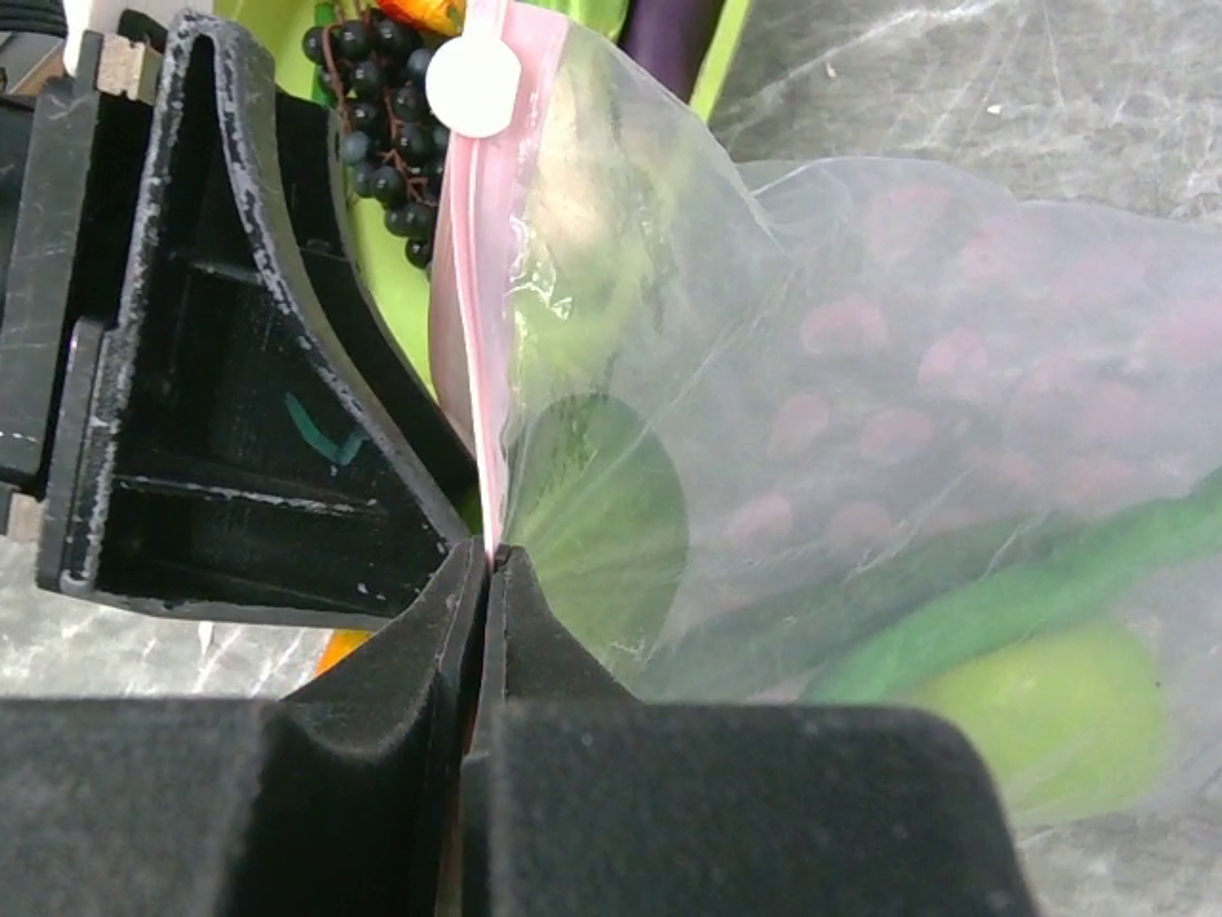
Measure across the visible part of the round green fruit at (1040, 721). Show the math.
Physical size ≈ 7.0 cm
Opposite edges: (1021, 642), (1065, 820)
Size in the image = √((1065 − 1021)² + (820 − 642)²) = 183 px
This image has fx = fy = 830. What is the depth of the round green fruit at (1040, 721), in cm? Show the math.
Depth = focal length × physical size / size in the image = 830 × 7.0 / 183 = 31.7 cm
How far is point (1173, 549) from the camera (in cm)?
34.3
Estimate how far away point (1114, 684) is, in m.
0.335
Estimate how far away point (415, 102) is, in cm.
41.7
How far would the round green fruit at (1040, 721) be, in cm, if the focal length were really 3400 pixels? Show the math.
Depth = focal length × physical size / size in the image = 3400 × 7.0 / 183 = 130.1 cm
